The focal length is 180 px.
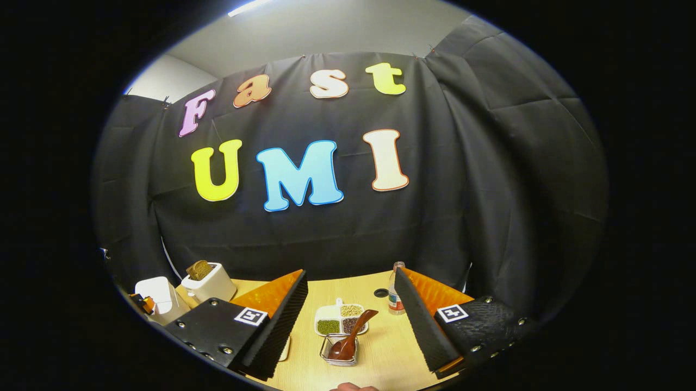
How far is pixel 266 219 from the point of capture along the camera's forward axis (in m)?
0.705

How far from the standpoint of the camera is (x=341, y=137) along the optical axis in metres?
0.727

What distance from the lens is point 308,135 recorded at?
2.332ft

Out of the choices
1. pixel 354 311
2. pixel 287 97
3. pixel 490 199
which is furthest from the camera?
pixel 287 97

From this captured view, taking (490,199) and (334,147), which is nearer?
(490,199)

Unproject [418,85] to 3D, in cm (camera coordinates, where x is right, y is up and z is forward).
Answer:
(38.9, 72.6, 73.5)

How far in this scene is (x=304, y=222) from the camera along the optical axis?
722 mm

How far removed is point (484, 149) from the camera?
0.537 metres

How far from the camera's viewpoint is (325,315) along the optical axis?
1.439ft

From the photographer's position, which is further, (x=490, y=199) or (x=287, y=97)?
(x=287, y=97)

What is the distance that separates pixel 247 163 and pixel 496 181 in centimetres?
105.0

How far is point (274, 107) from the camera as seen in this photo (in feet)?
2.236

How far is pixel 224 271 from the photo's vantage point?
0.511 m

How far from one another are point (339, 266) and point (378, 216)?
0.314m

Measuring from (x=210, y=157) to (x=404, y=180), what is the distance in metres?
0.943

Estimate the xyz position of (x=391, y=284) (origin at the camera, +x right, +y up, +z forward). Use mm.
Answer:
(108, -251, 390)

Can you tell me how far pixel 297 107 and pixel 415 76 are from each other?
71.7cm
